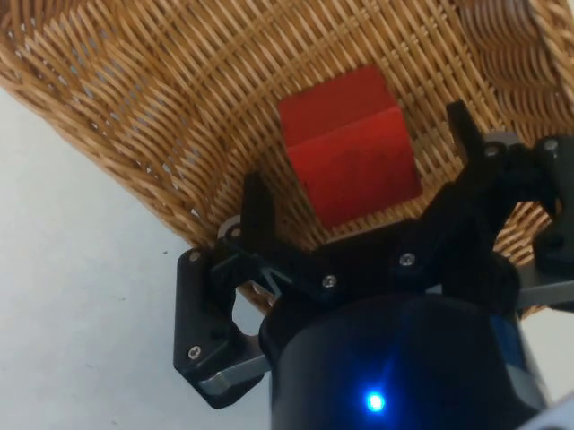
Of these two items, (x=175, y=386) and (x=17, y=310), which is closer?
(x=17, y=310)

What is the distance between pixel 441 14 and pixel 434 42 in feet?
0.042

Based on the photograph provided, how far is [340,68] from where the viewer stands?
26.8cm

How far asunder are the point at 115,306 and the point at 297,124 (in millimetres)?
197

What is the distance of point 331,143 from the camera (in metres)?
0.231

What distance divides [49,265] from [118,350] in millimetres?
86

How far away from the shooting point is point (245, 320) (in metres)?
0.382

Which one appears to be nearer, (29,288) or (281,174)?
(281,174)

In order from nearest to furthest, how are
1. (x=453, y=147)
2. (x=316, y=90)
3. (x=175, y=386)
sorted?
(x=316, y=90) < (x=453, y=147) < (x=175, y=386)

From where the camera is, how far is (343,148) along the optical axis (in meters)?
0.232

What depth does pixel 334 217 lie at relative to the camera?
0.253 meters

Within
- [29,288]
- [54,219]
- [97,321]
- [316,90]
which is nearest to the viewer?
[316,90]

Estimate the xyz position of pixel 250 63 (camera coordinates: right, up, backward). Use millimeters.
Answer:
(-18, 78, -262)

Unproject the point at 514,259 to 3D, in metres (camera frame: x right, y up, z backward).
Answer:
(0.130, -0.020, -0.317)

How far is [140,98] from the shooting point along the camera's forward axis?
249 mm

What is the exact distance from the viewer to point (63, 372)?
15.69 inches

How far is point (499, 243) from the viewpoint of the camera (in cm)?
32.6

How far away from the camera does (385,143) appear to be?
23.2 centimetres

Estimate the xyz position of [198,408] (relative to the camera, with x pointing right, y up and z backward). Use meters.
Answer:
(-0.072, -0.147, -0.438)

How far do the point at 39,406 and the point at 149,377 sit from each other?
89 millimetres

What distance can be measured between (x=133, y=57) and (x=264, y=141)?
0.075 metres

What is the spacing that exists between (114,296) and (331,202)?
18.3 centimetres

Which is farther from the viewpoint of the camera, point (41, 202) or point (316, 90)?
point (41, 202)
